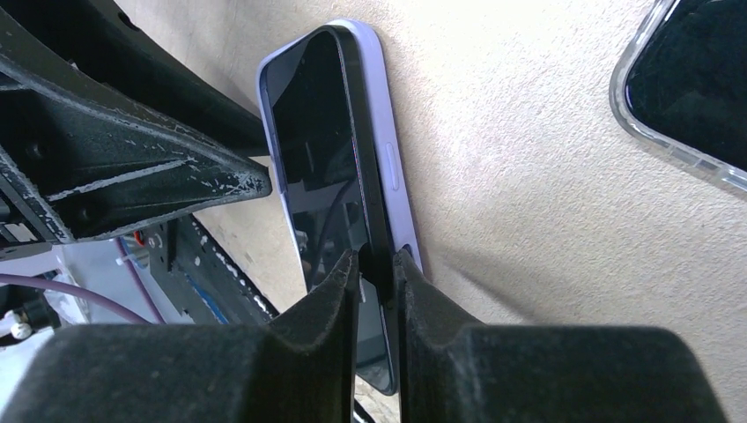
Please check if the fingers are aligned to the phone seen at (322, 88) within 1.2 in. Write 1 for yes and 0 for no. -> 0
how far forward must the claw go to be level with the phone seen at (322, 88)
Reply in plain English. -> 1.9 in from the fingertips.
